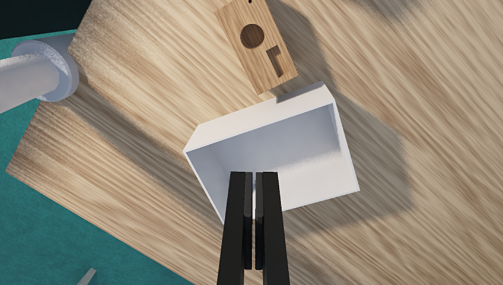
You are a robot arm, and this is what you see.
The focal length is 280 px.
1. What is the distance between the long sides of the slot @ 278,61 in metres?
0.016
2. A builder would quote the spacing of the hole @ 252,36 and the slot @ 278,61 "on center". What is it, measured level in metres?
0.043
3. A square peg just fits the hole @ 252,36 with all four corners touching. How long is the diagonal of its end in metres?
0.029
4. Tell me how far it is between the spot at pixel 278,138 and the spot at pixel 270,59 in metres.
0.137
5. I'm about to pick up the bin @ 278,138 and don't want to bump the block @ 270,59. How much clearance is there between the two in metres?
0.027
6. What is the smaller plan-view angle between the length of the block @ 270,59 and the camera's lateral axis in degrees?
62
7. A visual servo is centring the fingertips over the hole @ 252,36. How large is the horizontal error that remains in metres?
0.026
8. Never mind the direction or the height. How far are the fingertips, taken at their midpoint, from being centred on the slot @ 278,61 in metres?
0.017
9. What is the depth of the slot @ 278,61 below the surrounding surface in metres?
0.010
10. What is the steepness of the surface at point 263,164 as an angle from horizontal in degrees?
0
